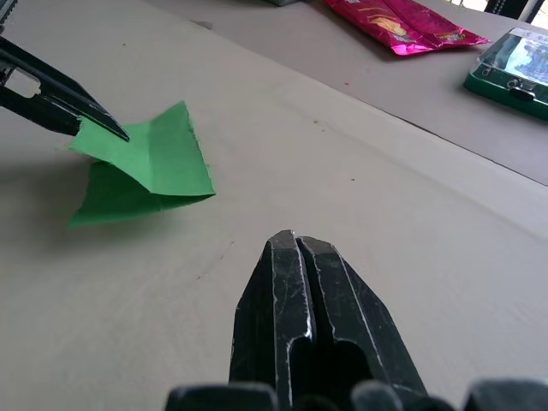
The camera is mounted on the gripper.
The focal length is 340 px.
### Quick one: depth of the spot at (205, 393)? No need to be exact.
2in.

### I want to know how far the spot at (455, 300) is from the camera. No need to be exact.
7in.

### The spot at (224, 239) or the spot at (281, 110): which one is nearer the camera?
The spot at (224, 239).

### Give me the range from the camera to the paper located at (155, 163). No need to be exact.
8in.

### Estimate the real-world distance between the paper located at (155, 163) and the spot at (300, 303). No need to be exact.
7in.

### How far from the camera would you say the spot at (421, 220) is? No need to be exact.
9in.

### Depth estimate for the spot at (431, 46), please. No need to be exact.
15in.

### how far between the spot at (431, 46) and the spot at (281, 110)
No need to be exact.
9in.

